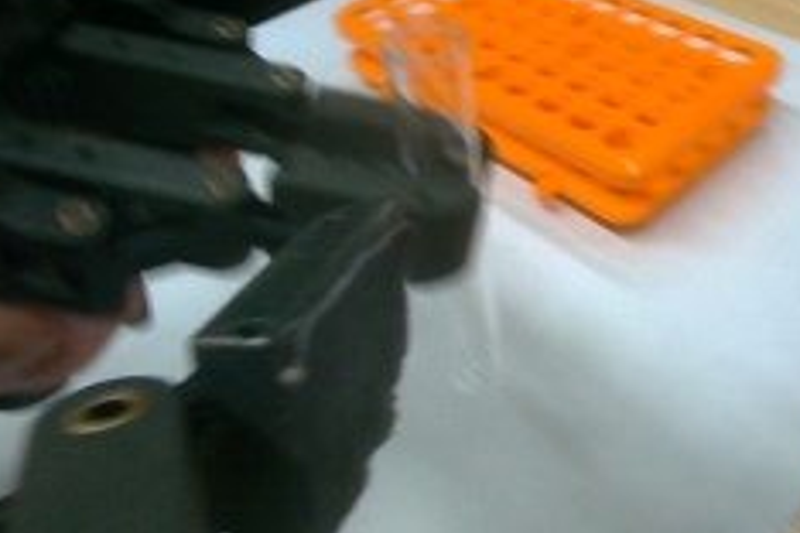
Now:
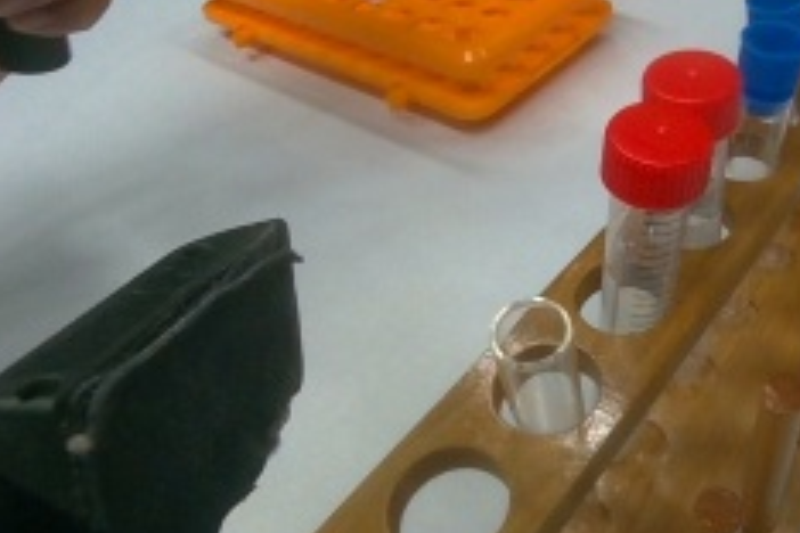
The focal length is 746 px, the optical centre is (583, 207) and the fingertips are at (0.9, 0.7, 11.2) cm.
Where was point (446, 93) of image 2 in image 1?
[597, 192]
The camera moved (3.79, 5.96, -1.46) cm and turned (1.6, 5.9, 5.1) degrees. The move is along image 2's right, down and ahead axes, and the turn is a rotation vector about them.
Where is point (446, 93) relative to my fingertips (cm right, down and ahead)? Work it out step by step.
In image 1: (597, 192)
Lens distortion: small
Corrected for the turn = (597, 192) rotated by (-1.6, -5.9, -5.1) degrees = (520, 215)
Disparity in y = 215 - 93 = 122 px
Pixels from centre = 215 - 207 = 8 px
Depth = (focal length * move down - pixels from centre * move ahead) / disparity = (746 * 5.96 - 8 * (-1.46)) / 122 = (4446.16 - (-11.68)) / 122 = 4457.84 / 122 = 36.5 cm
Right of the camera = (x - centre x) * depth / focal length = (446 - 583) * 36.5 / 746 = -6.7 cm
Down from the camera = (y - centre y) * depth / focal length = (93 - 207) * 36.5 / 746 = -5.6 cm
From the fingertips = (right, down, depth) - fingertips = (-6.7, -5.6, 36.5) - (0.9, 0.7, 11.2) = (-7.6, -6.3, 25.3) cm
Would the fingertips close on that exact spot? no
